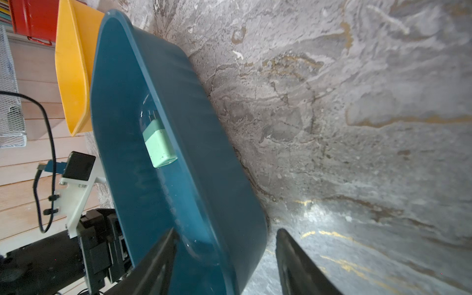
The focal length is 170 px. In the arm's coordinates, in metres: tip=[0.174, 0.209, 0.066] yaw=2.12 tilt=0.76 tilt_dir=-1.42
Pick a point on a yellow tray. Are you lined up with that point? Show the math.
Yellow tray: at (79, 20)
Where the gripper would land if lowered vertically: (238, 231)
Offset right in the picture: about -0.263 m
Offset up in the picture: about 0.180 m
Picture right, in the arm's axes = (cos(yaw), sin(yaw)) = (cos(2.12), sin(2.12)) = (-0.522, 0.853)
Picture up, in the arm's axes = (-sin(yaw), cos(yaw)) = (-0.853, -0.522)
Move = offset right * picture right + offset up * picture up = -0.263 * (-0.522, 0.853) + 0.180 * (-0.853, -0.522) = (-0.016, -0.318) m
Goal = tip + move = (0.174, 0.209) + (-0.016, -0.318) = (0.158, -0.109) m
Length of the move = sqrt((-0.016)^2 + (-0.318)^2) = 0.318 m
Lined up (within 0.02 m)? 0.318 >= 0.02, so no
